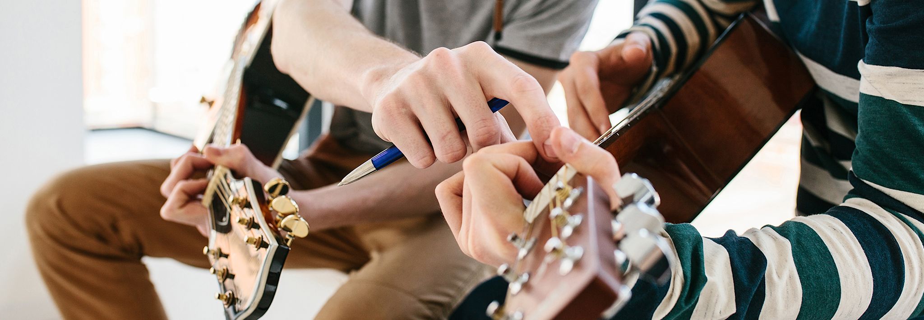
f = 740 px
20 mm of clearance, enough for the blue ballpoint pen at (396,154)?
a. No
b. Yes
b. Yes
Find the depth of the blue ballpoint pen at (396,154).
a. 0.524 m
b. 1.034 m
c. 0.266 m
a. 0.524 m
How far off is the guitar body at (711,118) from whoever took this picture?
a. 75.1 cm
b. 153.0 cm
a. 75.1 cm
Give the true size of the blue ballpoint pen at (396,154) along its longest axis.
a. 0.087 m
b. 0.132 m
b. 0.132 m
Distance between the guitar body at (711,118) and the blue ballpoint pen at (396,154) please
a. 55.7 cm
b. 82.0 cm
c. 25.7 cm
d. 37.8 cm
d. 37.8 cm
